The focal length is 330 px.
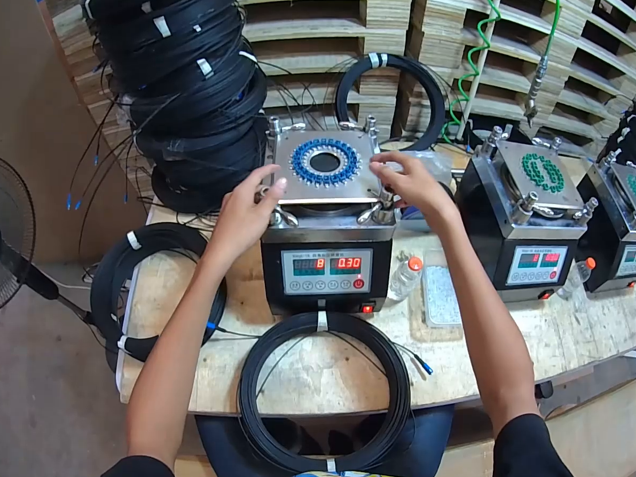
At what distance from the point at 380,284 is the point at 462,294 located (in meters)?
0.21

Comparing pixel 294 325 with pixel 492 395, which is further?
pixel 294 325

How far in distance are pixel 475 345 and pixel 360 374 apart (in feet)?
0.95

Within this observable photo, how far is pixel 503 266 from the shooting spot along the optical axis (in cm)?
56.5

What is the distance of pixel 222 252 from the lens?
0.39 m

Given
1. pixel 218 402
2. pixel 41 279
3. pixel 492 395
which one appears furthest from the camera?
pixel 41 279

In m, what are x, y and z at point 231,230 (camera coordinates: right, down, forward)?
(-0.107, -0.010, 0.398)

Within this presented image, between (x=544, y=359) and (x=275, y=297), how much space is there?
24.86 inches

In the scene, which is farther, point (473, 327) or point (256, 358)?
point (256, 358)

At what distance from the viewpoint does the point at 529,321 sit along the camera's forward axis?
64.4 centimetres

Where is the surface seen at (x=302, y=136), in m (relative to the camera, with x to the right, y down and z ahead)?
(-0.028, -0.188, 0.581)

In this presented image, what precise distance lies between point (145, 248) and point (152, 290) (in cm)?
10.1

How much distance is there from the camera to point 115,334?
588 millimetres

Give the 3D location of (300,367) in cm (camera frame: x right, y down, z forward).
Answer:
(-3.4, 25.2, 60.7)

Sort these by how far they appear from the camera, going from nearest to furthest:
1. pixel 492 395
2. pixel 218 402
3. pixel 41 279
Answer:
pixel 492 395 < pixel 218 402 < pixel 41 279

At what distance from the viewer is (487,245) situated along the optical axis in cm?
60.9

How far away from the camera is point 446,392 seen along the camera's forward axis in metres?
0.57

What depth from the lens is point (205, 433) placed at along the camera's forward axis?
58.0 centimetres

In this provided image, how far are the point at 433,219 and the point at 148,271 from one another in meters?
0.65

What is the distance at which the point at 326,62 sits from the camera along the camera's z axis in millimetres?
872

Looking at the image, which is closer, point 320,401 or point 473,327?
point 473,327

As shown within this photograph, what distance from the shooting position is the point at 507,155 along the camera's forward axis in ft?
1.84

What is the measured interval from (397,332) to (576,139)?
4.118 feet
